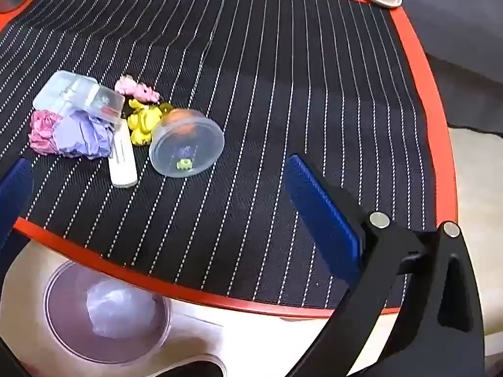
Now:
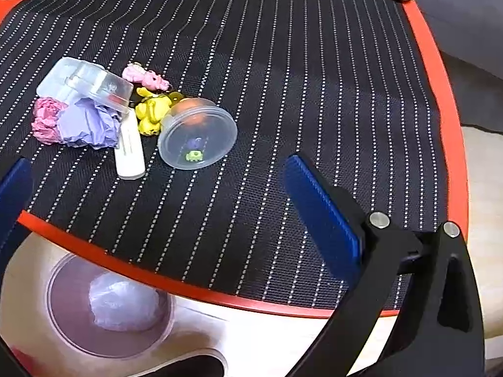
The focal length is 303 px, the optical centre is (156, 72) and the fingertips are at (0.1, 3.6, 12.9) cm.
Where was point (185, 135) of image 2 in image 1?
[175, 144]
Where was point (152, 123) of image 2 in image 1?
[143, 133]
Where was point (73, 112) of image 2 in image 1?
[68, 124]
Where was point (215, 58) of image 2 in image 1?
[204, 71]
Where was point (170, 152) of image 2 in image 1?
[161, 161]
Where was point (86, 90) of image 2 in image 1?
[80, 103]
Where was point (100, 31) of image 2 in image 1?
[93, 45]
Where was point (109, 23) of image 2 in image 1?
[102, 37]
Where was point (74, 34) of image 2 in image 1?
[67, 48]
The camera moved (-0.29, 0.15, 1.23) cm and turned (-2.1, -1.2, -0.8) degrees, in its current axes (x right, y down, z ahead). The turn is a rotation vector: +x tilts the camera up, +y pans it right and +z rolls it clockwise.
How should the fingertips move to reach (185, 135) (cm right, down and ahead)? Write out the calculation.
In image 1: (175, 144)
Lens distortion: small
Without the rotation = (175, 144) rotated by (2.1, 1.2, 0.8) degrees = (180, 133)
Parallax in x = 180 − 185 = -5 px, too small to triangulate
Depth ≈ 21.3 cm
Right of the camera = (x − centre x) × depth ÷ focal length = (185 − 156) × 21.3 ÷ 303 = 2.0 cm
Down from the camera = (y − centre y) × depth ÷ focal length = (135 − 72) × 21.3 ÷ 303 = 4.4 cm
From the fingertips = (right, down, depth) − fingertips = (2.0, 4.4, 21.3) − (0.1, 3.6, 12.9) = (1.9, 0.8, 8.4) cm
Between the fingers? no
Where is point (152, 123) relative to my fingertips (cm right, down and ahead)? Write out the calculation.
In image 1: (143, 133)
Lens distortion: small
Without the rotation = (143, 133) rotated by (2.1, 1.2, 0.8) degrees = (149, 121)
Parallax in x = 149 − 152 = -3 px, too small to triangulate
Depth ≈ 25.2 cm
Right of the camera = (x − centre x) × depth ÷ focal length = (152 − 156) × 25.2 ÷ 303 = -0.3 cm
Down from the camera = (y − centre y) × depth ÷ focal length = (123 − 72) × 25.2 ÷ 303 = 4.2 cm
From the fingertips = (right, down, depth) − fingertips = (-0.3, 4.2, 25.2) − (0.1, 3.6, 12.9) = (-0.4, 0.6, 12.3) cm
Between the fingers? no
